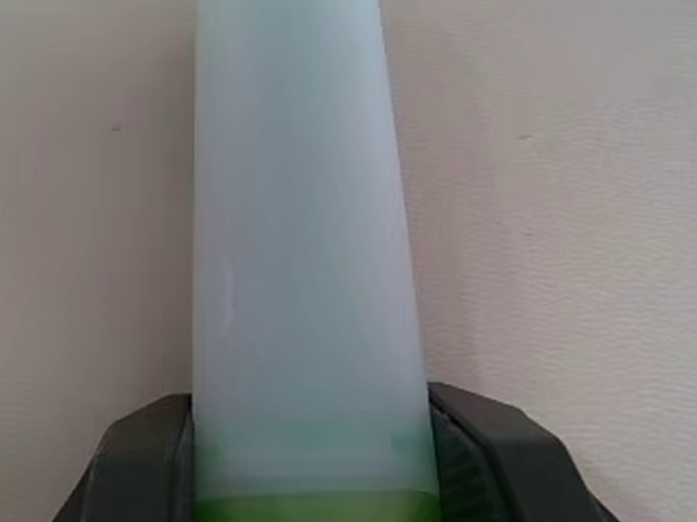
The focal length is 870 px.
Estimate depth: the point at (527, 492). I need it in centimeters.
Roughly 7.1 cm.
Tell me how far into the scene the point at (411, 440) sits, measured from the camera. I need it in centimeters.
Looks like 8.5 cm.
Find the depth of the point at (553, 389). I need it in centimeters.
Maybe 11.1 cm.
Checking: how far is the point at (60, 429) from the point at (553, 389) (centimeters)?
The distance is about 6.2 cm.
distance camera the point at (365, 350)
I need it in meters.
The depth is 0.088 m.
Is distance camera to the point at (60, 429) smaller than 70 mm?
No
